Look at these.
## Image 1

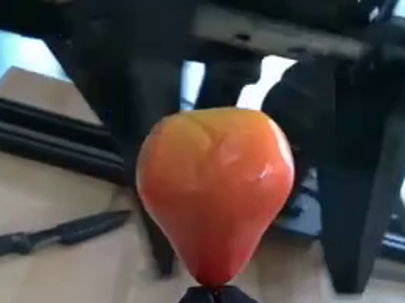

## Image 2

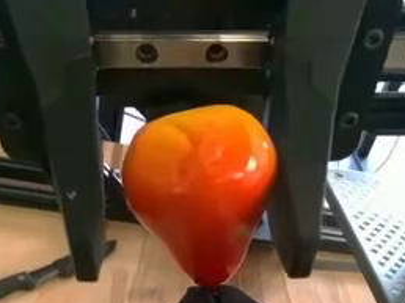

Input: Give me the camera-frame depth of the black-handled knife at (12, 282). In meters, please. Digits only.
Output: 0.517
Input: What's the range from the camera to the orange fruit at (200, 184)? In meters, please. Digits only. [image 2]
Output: 0.094
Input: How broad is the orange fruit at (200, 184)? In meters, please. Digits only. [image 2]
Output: 0.030
